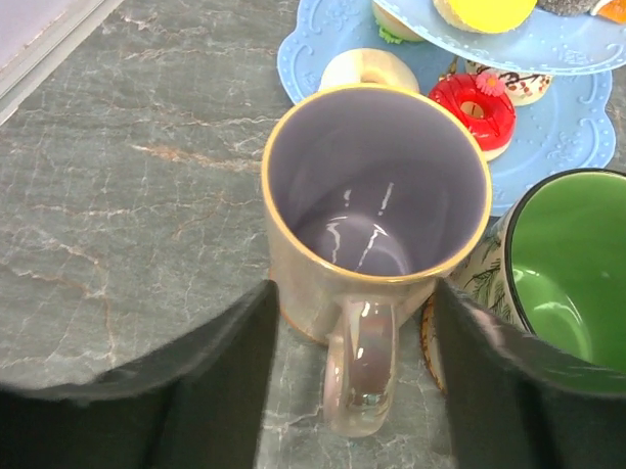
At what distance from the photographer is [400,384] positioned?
246 mm

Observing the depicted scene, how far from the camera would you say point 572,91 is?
0.335m

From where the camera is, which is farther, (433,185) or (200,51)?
(200,51)

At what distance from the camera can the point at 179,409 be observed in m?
0.076

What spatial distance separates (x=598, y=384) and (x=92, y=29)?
1.316ft

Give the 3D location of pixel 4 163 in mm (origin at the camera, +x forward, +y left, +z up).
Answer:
(299, 193, 44)

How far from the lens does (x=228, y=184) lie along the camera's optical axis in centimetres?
29.9

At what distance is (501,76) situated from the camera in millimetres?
308

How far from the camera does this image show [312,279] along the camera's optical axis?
0.157 metres

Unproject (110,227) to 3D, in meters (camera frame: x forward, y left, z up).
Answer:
(0.283, 0.122, 0.004)

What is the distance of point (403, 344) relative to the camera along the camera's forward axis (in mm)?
256

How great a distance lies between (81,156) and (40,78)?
0.076 metres

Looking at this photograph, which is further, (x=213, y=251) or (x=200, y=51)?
(x=200, y=51)

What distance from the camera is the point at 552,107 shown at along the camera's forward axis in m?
0.332

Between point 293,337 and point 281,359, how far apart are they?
13 millimetres

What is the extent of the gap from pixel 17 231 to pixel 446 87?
0.933 feet

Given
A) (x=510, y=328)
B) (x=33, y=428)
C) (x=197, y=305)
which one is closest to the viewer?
(x=33, y=428)

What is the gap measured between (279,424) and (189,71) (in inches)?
10.10

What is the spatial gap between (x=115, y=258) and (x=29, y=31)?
243mm

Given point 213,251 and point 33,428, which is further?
point 213,251

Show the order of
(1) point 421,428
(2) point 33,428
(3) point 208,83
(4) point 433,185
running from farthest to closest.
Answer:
(3) point 208,83 → (1) point 421,428 → (4) point 433,185 → (2) point 33,428

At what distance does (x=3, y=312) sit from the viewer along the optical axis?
25.9cm

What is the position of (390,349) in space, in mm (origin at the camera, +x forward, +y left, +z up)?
(149, -27, -39)
